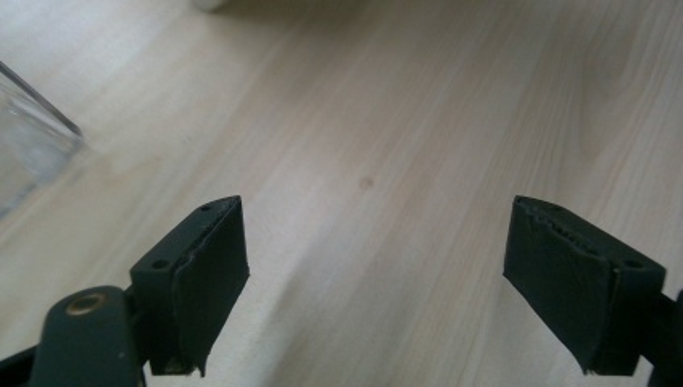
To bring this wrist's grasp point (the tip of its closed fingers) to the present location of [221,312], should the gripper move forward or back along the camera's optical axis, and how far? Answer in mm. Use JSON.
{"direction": "back", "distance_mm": 31}

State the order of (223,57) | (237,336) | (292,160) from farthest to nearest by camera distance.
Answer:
(223,57) > (292,160) > (237,336)

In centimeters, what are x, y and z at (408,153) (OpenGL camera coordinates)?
(3.0, 1.8, -15.7)

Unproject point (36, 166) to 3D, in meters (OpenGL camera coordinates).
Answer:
(-0.138, 0.012, -0.156)

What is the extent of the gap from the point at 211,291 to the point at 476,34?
0.183 m

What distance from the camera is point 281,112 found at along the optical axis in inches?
6.58

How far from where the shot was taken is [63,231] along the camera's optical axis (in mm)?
144

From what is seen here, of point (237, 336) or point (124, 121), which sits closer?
point (237, 336)

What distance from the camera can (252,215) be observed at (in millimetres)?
146

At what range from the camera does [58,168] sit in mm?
156

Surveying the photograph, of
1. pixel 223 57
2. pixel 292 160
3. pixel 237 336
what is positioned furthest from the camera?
pixel 223 57

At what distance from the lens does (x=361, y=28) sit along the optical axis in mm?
189

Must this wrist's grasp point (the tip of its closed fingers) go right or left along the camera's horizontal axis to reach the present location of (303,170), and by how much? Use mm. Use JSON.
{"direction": "left", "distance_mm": 26}

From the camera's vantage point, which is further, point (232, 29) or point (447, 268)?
point (232, 29)

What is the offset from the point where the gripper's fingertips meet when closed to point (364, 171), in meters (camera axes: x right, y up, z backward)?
(0.000, 0.017, -0.040)

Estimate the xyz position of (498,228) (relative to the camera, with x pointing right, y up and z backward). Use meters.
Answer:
(0.064, -0.014, -0.143)

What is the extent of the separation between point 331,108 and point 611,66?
145 millimetres

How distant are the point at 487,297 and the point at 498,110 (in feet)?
0.291

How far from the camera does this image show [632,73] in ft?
0.574

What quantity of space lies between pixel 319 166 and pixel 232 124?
47 mm

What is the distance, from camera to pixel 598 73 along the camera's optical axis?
17.5 cm

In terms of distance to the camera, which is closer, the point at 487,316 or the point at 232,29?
the point at 487,316

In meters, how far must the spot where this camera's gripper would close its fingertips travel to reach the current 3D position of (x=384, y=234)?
0.031

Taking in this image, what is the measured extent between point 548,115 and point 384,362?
0.134m

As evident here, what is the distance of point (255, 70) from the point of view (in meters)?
0.178

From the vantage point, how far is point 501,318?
0.423 feet

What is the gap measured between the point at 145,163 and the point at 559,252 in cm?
16.0
